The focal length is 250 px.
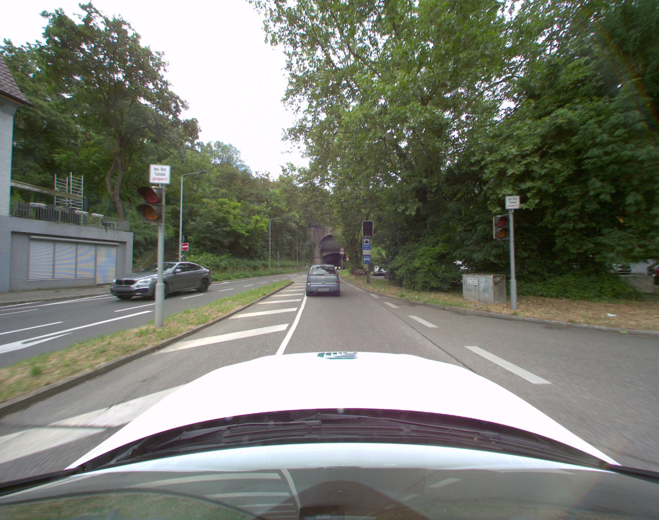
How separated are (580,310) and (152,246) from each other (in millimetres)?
30284

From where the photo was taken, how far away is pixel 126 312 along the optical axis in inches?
316

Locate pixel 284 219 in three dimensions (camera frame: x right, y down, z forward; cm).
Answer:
(-854, -653, 4202)

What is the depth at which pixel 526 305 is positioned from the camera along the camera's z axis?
314 inches

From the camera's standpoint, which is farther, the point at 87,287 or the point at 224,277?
the point at 224,277

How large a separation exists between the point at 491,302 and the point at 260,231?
2841cm

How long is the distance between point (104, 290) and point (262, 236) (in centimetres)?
2127

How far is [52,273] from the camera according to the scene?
1432 centimetres

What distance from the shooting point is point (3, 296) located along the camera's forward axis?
11.7 metres

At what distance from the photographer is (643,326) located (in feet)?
18.3

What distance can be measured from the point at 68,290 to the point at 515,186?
22418mm

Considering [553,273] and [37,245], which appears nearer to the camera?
[553,273]

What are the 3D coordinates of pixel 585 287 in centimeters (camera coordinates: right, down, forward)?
(855, 97, 837)

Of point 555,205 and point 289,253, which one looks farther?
point 289,253

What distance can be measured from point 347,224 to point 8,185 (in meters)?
18.5

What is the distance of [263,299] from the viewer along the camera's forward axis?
423 inches

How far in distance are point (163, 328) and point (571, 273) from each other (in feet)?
41.6

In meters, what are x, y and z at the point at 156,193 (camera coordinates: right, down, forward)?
(-3.83, -1.39, 5.33)

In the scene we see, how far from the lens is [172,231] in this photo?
29.6 meters

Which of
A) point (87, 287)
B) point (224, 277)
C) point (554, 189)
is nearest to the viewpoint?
point (554, 189)

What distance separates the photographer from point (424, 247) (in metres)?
12.3

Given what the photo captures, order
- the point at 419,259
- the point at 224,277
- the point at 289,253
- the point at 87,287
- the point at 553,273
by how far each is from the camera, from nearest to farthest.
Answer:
the point at 553,273 → the point at 419,259 → the point at 87,287 → the point at 224,277 → the point at 289,253

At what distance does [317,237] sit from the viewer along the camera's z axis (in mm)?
73373
